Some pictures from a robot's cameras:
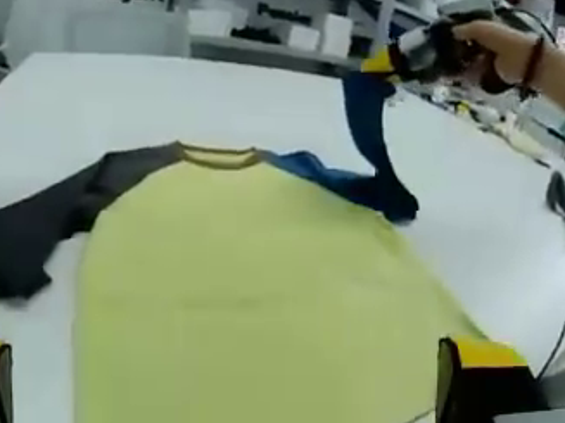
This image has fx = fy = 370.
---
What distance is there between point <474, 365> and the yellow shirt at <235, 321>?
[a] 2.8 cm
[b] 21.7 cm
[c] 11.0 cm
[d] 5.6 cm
b
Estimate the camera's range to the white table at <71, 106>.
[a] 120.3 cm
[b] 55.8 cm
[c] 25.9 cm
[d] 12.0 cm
b
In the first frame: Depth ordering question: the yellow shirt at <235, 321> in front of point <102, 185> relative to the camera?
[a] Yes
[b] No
a
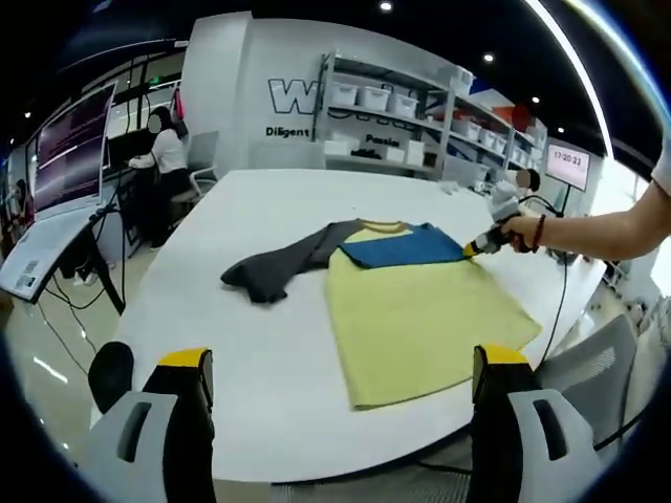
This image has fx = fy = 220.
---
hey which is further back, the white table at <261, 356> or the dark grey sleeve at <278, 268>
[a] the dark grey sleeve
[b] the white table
a
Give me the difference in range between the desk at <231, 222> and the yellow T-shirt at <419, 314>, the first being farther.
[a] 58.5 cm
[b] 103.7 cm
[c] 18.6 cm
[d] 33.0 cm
c
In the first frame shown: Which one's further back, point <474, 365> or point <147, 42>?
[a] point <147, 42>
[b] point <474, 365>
a
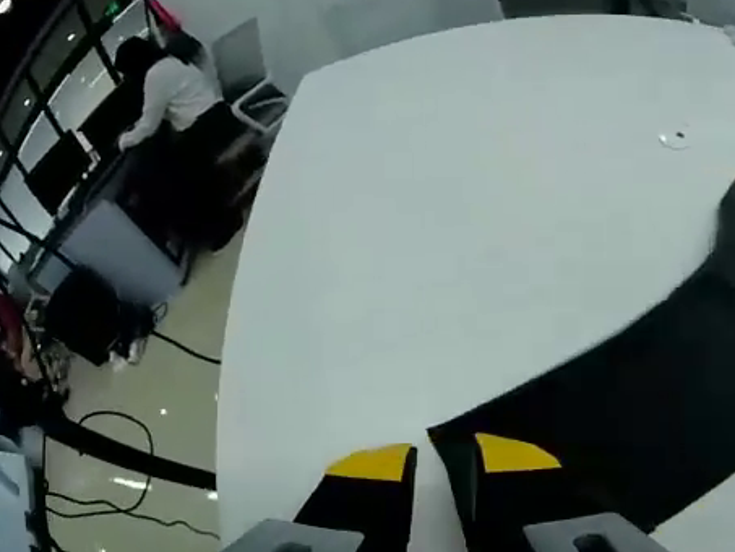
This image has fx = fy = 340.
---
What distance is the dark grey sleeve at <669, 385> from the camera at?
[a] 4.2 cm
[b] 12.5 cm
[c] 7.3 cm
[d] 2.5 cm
b
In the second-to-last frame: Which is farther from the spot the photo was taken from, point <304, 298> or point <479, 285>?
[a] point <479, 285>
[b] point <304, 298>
a
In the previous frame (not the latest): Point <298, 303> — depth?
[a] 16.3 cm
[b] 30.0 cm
b
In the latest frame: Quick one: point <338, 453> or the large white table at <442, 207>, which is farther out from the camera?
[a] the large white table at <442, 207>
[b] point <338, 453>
a
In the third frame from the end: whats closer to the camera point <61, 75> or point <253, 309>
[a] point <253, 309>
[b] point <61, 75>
a
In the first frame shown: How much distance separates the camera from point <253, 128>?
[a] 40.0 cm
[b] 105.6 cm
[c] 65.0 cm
c
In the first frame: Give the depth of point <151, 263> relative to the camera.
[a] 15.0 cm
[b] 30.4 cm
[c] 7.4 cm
b
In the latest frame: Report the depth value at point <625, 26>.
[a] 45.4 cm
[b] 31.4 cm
a
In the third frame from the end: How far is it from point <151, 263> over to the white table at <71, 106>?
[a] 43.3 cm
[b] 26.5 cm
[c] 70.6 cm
a
